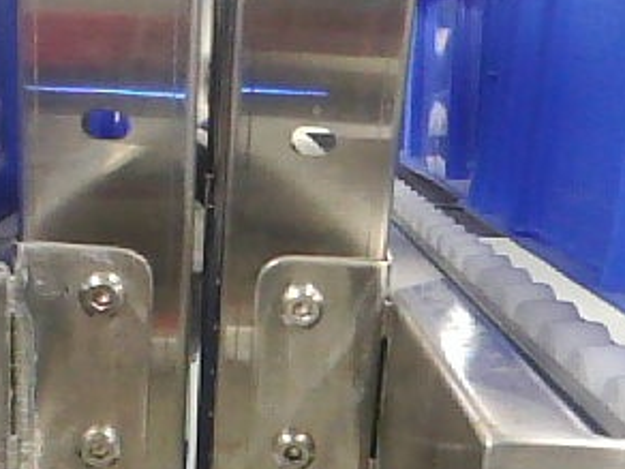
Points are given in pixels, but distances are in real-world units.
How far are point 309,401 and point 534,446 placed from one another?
11.4 centimetres

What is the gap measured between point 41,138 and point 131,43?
3.4 cm

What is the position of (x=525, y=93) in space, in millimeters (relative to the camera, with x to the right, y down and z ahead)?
(106, -70, 544)

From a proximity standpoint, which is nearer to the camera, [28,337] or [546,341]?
[28,337]

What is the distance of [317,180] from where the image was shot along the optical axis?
293 mm

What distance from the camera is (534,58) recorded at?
1.733 ft

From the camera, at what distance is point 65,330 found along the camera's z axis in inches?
11.76

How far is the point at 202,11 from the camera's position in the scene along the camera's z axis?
0.28m

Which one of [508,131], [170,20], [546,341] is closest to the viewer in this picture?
[170,20]

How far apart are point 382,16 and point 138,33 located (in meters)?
0.06

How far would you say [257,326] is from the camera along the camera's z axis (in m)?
0.30

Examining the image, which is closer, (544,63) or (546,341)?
(546,341)

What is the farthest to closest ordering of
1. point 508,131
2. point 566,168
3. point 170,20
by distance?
point 508,131 → point 566,168 → point 170,20

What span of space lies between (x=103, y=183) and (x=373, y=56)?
0.08 metres

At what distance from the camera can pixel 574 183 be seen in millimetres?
463

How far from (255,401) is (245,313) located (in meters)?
0.03

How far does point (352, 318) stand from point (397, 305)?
14 millimetres

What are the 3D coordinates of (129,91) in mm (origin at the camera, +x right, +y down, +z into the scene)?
(-49, -38, 280)

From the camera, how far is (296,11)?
10.90 inches

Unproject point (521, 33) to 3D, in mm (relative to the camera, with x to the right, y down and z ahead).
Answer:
(105, -102, 552)

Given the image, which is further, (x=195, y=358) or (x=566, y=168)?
(x=566, y=168)

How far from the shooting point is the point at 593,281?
42.9cm

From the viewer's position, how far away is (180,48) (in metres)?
0.28
